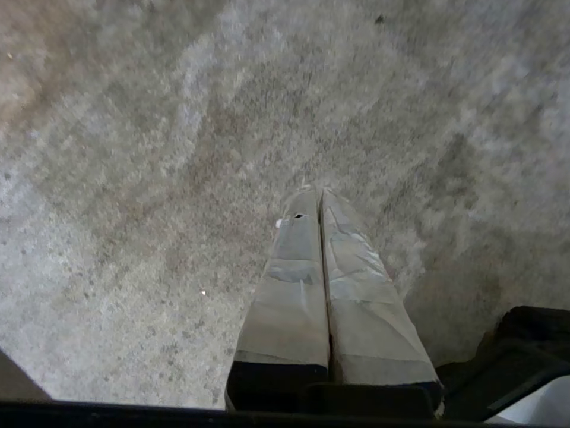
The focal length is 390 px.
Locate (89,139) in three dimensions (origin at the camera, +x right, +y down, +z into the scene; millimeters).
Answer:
(-279, -105, 543)

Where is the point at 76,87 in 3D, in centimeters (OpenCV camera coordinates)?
(-29.5, -17.9, 53.9)

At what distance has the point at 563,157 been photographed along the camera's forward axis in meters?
0.547

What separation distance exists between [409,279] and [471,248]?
0.100 meters

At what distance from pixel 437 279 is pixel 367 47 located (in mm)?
343

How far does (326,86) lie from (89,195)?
37.2cm

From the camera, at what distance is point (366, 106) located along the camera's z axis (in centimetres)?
54.2

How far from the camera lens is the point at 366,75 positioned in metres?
0.539

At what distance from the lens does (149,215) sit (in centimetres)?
54.9

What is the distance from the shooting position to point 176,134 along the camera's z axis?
54.3 cm

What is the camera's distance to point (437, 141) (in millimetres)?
545

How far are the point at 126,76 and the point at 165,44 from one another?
0.232 feet

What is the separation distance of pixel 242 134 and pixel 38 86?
0.974 ft

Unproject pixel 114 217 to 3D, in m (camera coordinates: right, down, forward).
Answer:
(-0.245, 0.006, 0.549)

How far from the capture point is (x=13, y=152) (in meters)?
0.544

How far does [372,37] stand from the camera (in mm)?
537

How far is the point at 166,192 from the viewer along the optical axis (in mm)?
548

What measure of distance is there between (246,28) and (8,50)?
0.337 meters
